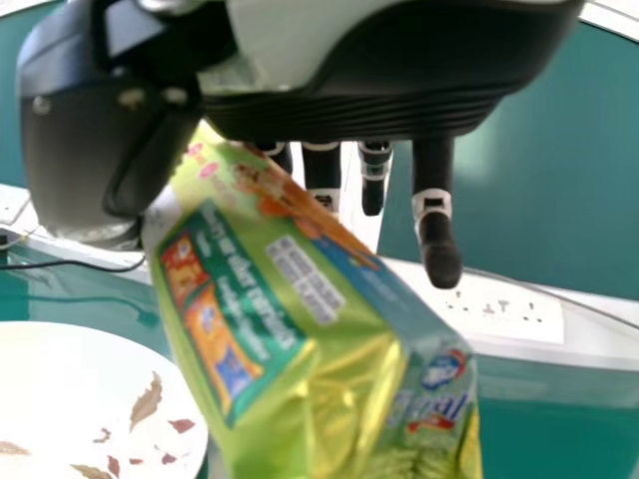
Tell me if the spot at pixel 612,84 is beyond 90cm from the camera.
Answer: No.
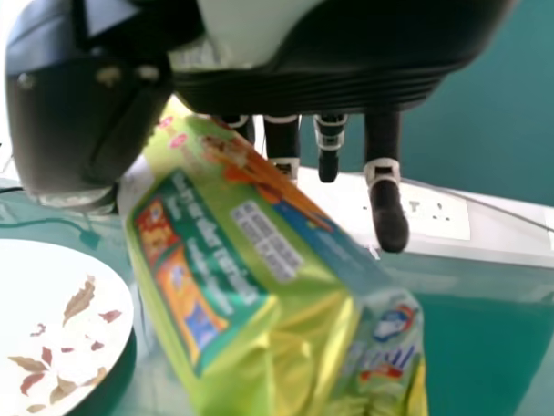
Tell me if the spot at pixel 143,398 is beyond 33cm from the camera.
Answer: No.
